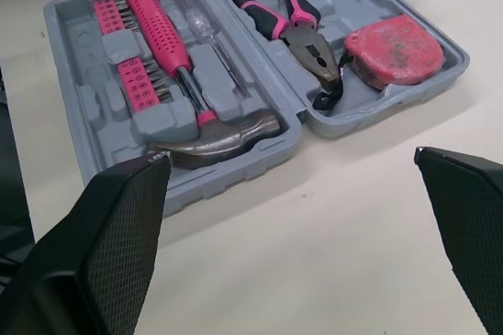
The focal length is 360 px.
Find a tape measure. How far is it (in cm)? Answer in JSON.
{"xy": [395, 53], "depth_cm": 24.2}
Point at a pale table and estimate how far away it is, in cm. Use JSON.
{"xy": [331, 254], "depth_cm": 18.1}
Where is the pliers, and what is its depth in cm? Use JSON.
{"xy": [307, 46], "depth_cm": 25.5}
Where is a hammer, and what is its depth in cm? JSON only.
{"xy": [168, 43], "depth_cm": 25.2}
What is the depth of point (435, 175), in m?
0.09
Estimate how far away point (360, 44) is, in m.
0.25
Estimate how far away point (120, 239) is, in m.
0.07
